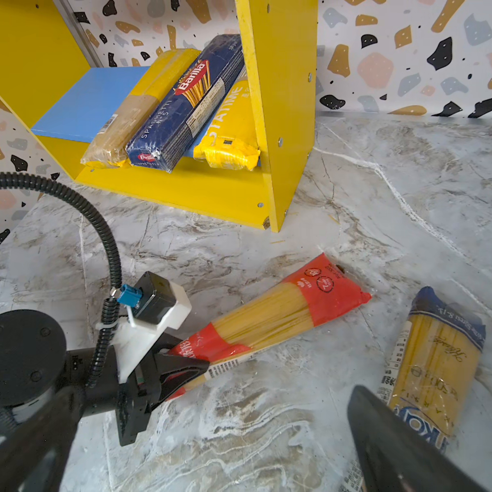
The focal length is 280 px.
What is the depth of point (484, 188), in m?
0.386
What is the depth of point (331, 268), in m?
0.347
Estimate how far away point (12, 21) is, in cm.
48.5
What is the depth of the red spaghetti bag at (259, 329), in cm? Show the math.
True size ≈ 18.8 cm
Opposite edges: (210, 361), (346, 276)
Size in pixels = √((346 - 210)² + (361 - 276)²) = 160 px
Distance from the camera = focal length · true size / size in pixels = 280 · 18.8 / 160 = 32.9 cm
